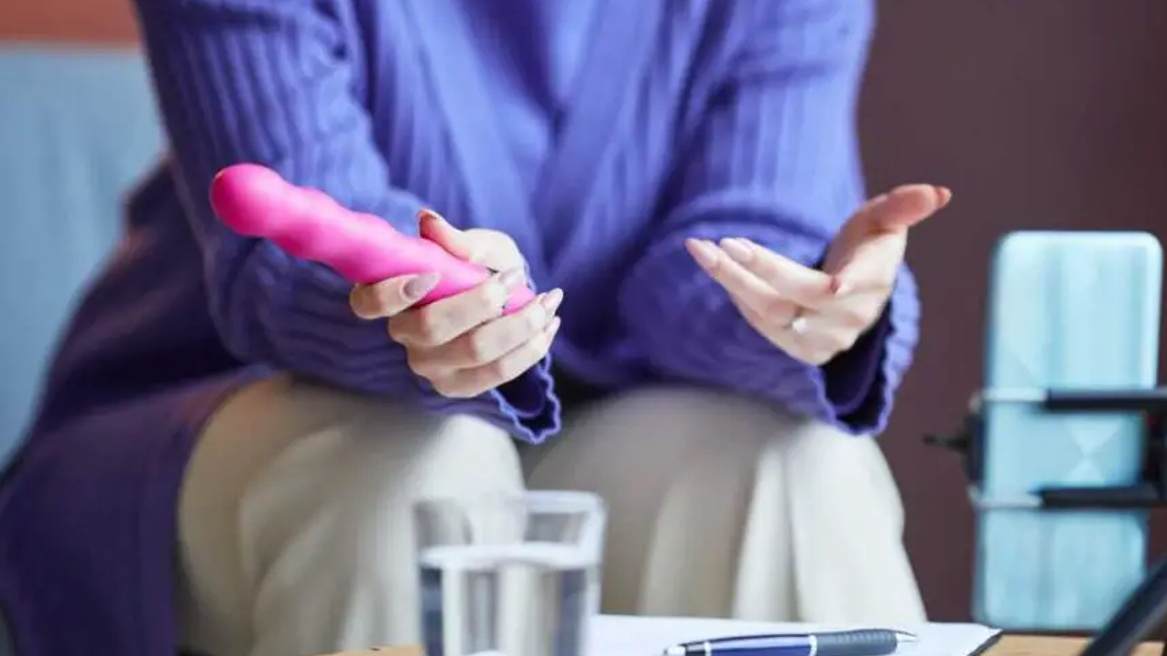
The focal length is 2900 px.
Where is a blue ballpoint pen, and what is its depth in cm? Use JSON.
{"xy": [794, 647], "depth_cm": 137.0}
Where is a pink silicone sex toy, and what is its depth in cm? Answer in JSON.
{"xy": [337, 235], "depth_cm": 136.3}
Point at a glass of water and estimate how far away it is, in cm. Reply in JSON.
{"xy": [509, 598], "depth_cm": 126.1}
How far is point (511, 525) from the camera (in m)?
1.30
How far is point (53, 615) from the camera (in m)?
1.88
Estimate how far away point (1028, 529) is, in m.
1.35
